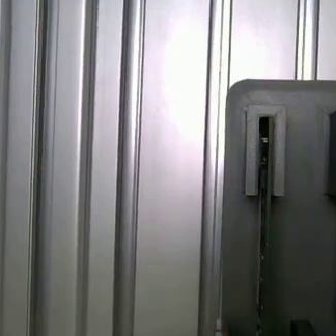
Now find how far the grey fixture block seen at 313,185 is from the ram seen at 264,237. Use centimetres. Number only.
3.1
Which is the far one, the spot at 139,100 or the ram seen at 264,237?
spot at 139,100
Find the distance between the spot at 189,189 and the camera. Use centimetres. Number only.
19.0
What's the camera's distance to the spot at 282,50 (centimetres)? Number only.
18.2
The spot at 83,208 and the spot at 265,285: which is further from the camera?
spot at 83,208
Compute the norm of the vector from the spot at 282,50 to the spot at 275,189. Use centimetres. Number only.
7.0
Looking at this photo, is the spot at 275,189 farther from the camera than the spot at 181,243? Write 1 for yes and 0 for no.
0
